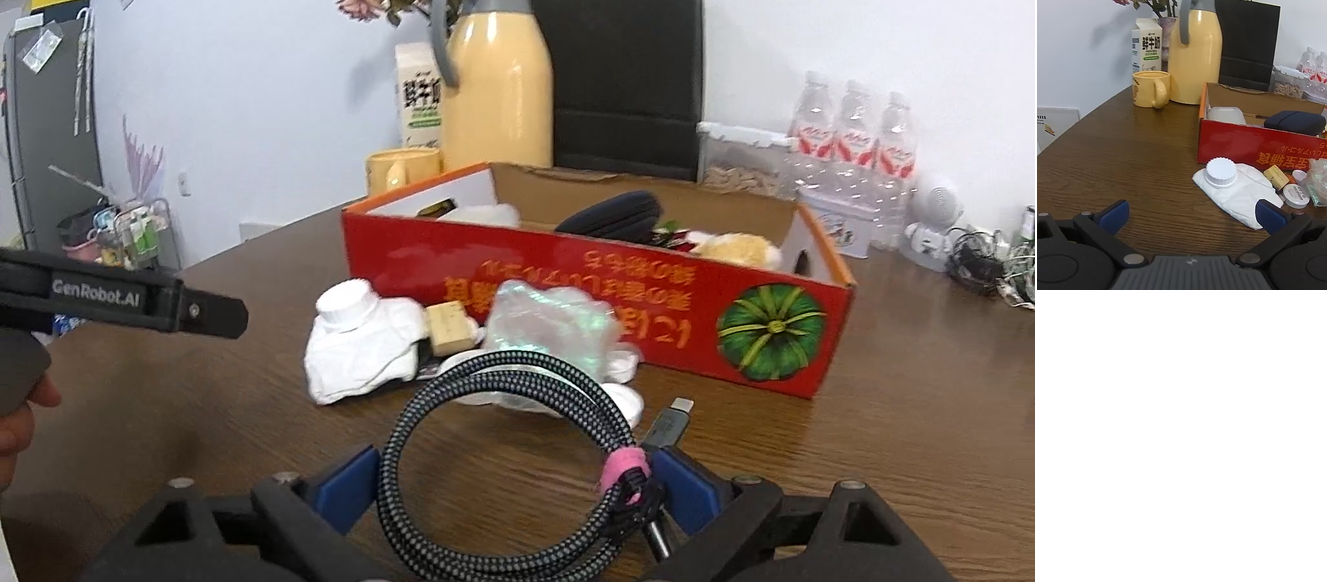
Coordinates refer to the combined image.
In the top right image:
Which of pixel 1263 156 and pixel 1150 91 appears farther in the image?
pixel 1150 91

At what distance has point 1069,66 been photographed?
772 mm

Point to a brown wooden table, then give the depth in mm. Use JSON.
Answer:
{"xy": [1093, 160], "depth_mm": 281}

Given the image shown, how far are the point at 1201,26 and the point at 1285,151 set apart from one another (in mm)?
347

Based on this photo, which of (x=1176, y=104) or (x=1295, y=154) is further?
(x=1176, y=104)

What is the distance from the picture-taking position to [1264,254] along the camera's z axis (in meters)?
0.060

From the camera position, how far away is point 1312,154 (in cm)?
24.8

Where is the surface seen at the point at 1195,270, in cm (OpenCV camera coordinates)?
(0.4, 3.9, 5.3)

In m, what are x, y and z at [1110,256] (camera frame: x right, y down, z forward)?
(-0.026, 0.040, 0.061)

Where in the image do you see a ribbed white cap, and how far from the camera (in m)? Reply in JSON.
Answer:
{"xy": [1221, 172], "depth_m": 0.229}

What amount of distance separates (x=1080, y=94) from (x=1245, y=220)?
90.6 cm

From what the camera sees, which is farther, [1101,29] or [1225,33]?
[1101,29]

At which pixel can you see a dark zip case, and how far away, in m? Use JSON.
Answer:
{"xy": [1295, 122], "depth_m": 0.288}

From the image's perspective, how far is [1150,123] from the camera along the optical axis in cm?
39.9

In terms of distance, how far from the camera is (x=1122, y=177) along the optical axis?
25.4 cm

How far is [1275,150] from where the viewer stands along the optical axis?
0.254 m

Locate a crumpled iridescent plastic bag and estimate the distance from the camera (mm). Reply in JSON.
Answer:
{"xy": [1325, 182], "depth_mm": 190}

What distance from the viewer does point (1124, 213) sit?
12.8cm

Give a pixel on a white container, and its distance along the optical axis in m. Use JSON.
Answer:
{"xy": [1227, 114], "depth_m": 0.346}

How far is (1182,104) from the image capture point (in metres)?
0.504

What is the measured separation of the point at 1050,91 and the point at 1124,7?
581 millimetres

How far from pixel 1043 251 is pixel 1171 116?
400 millimetres

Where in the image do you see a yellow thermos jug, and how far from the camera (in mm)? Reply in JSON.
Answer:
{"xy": [1195, 54], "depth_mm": 441}
